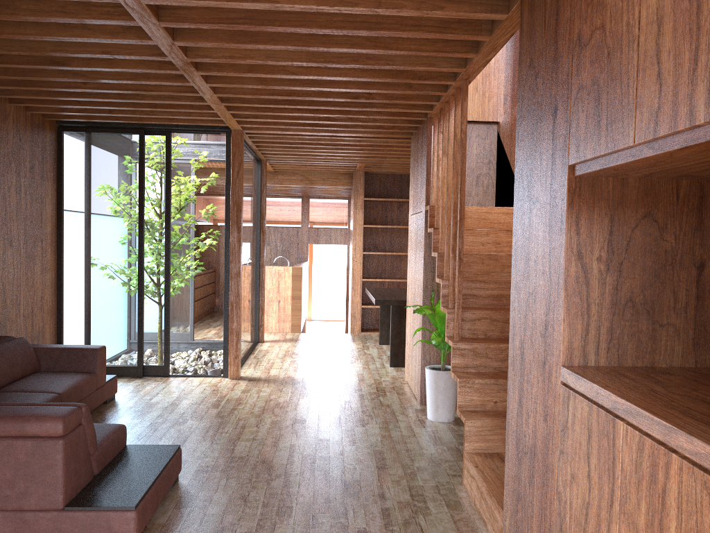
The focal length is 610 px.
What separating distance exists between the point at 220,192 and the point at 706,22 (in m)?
10.1

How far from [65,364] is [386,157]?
4.25 m

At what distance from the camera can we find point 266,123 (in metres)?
5.37

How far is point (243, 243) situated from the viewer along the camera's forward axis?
643 centimetres

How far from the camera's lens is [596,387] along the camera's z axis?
172 cm

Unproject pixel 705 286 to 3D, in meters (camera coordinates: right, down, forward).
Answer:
(1.11, 0.05, 2.00)

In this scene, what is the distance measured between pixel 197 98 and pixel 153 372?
2634mm

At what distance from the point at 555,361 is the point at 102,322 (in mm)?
4726

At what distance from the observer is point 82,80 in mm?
3956

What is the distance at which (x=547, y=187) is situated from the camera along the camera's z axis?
84.1 inches

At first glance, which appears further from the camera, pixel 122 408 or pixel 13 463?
pixel 122 408

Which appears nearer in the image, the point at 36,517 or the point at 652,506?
the point at 652,506

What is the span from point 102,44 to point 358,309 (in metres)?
5.75

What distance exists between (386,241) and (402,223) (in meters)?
0.36

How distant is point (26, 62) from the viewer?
363 centimetres

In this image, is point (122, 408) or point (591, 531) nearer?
point (591, 531)

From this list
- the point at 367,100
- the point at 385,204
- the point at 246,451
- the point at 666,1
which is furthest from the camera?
the point at 385,204

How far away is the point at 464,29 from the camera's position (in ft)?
9.63

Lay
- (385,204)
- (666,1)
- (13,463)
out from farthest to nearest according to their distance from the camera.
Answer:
1. (385,204)
2. (13,463)
3. (666,1)

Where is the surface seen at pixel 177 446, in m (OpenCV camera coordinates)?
(-1.00, 0.94, 3.28)

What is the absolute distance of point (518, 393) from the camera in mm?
2414

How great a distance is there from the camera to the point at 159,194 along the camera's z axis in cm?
567

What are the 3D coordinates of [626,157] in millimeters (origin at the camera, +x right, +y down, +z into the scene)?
(682, -294, 1603)
